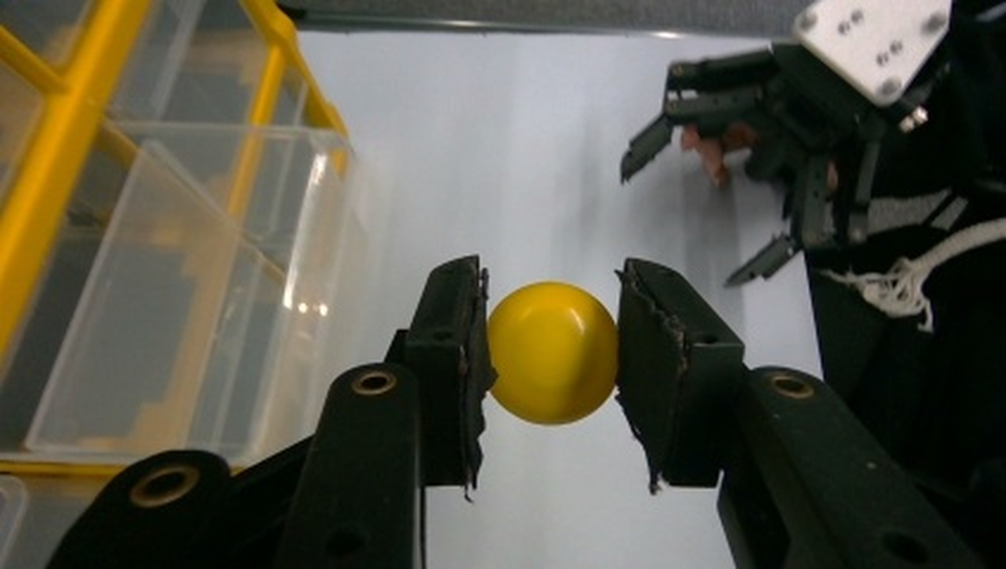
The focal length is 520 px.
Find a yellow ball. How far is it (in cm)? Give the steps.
Pixel: (551, 352)
Edges: (552, 280), (552, 423)
Size in the image = 423 - 280 = 143 px
True size: about 2.5 cm
Depth = focal length * true size / size in the image = 520 * 2.5 / 143 = 9.1 cm
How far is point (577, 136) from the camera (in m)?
0.416
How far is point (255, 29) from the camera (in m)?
0.289
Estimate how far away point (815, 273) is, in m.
0.426
